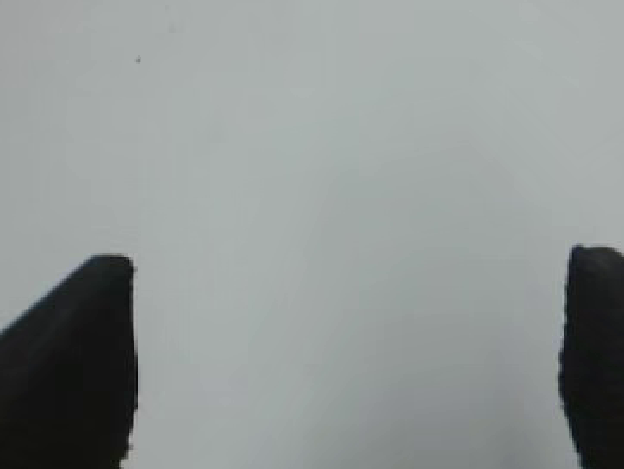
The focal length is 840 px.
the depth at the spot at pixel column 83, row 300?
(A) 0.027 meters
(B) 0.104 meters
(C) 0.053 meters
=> (B)
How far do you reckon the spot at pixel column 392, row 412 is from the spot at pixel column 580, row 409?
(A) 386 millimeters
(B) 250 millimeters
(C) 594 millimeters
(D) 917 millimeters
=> (B)
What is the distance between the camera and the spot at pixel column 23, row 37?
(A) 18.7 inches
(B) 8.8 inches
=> (A)
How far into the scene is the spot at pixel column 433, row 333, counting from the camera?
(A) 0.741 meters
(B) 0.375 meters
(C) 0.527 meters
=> (B)
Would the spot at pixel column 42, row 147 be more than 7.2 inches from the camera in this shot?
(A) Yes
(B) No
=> (A)
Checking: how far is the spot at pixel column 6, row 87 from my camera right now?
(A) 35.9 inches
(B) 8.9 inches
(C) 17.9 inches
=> (C)
